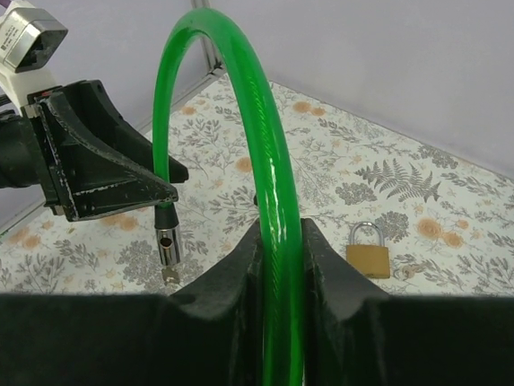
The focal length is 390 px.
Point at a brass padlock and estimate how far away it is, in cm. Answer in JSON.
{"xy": [368, 258], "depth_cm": 60.8}
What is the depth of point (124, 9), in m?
0.777
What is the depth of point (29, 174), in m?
0.308
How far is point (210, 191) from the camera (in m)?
0.731
